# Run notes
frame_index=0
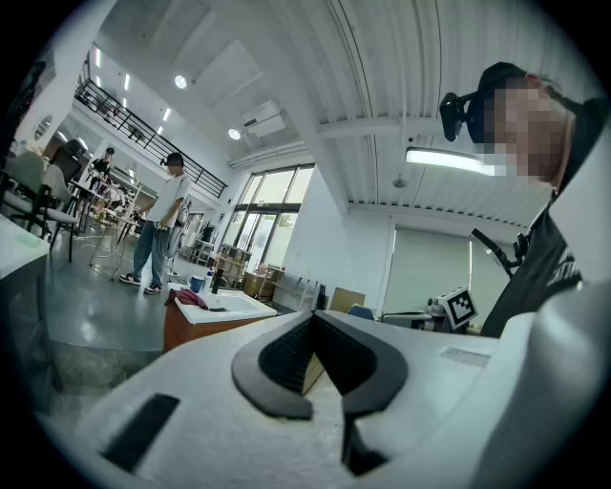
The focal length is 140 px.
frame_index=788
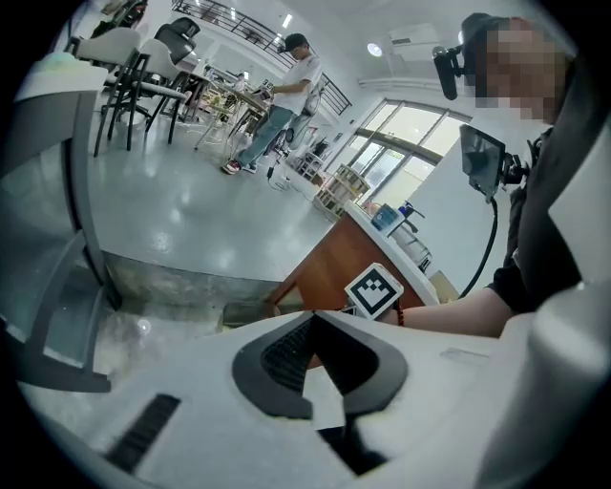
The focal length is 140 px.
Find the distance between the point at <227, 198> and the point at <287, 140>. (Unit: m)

I'd say 1.11 meters.

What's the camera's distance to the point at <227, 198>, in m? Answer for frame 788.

0.90 meters from the camera.

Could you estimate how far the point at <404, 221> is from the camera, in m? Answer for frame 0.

Around 2.73 meters.

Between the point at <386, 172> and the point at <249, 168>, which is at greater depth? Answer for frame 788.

The point at <386, 172> is further away.

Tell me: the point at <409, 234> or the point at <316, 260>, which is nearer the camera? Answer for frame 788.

The point at <316, 260>, I think.

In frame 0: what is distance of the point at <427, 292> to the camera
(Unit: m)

Looks like 2.20 meters.

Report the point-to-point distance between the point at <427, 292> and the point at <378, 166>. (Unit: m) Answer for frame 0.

approx 2.48 meters

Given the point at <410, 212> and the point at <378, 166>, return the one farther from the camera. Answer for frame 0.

The point at <410, 212> is further.

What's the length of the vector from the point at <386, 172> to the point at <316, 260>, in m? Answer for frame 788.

Around 4.10 meters, point to point.

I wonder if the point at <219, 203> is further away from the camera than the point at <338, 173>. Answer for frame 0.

yep

